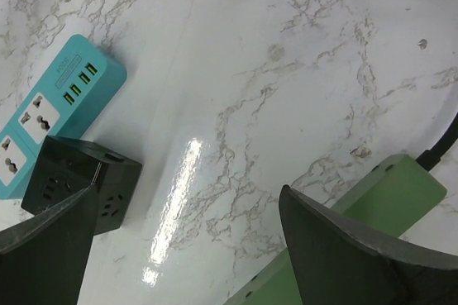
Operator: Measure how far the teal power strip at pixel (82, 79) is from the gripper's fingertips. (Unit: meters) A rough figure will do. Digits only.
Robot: 0.17
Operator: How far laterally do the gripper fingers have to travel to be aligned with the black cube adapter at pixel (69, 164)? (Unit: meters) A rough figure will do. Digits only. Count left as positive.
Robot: +0.08
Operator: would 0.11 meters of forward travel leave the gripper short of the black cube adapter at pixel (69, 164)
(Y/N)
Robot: N
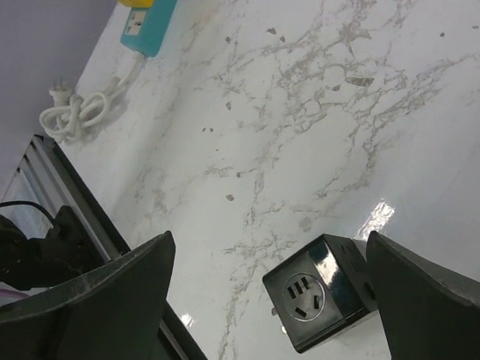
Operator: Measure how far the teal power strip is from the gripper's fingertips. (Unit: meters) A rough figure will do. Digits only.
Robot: 0.42
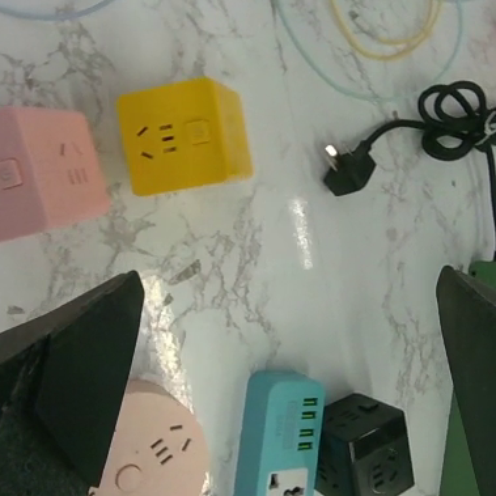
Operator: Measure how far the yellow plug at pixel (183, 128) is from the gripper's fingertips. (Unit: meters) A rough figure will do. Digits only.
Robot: 0.16
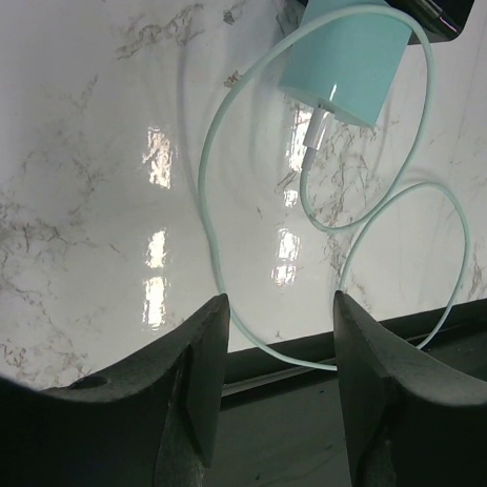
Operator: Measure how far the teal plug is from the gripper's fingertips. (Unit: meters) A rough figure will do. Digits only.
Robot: 0.09
